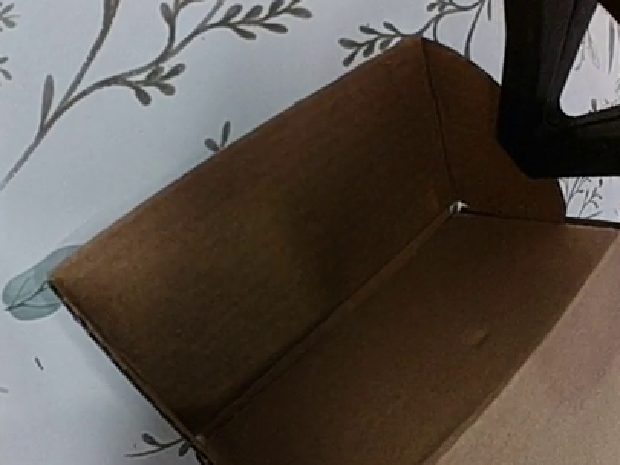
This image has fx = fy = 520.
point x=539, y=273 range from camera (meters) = 0.116
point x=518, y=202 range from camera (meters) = 0.136
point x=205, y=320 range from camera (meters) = 0.120
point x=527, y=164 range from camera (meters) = 0.117
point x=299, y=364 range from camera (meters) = 0.128
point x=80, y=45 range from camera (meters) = 0.106
